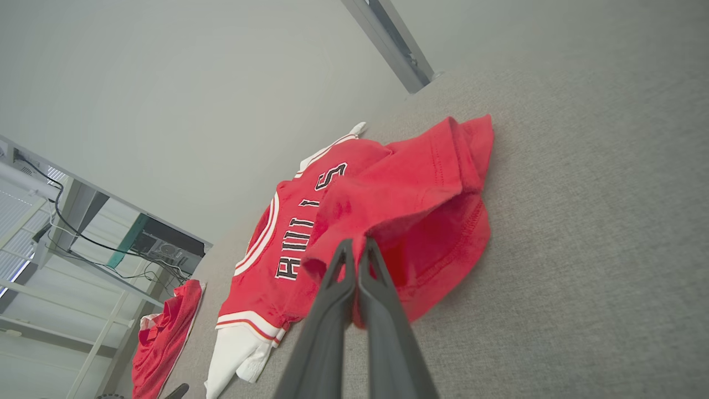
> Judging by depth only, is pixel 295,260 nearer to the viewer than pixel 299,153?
Yes.
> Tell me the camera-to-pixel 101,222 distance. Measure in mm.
1915 mm.
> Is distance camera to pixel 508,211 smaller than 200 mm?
Yes.
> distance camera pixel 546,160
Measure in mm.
170 mm.
